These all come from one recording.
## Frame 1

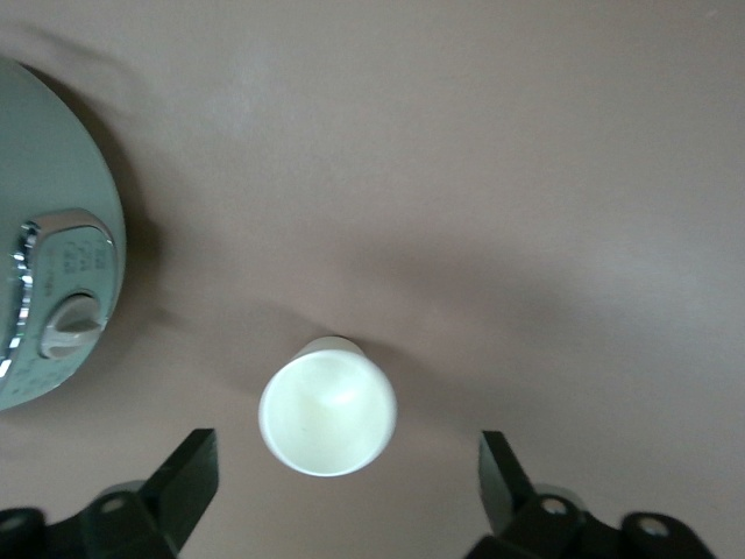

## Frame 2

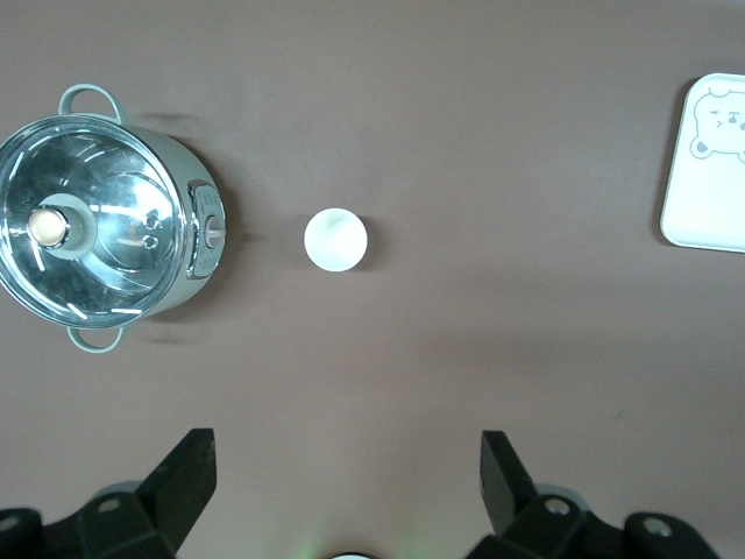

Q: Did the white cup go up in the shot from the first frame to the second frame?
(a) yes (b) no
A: a
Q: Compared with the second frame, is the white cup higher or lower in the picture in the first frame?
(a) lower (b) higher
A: a
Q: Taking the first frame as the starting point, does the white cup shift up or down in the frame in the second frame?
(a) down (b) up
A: b
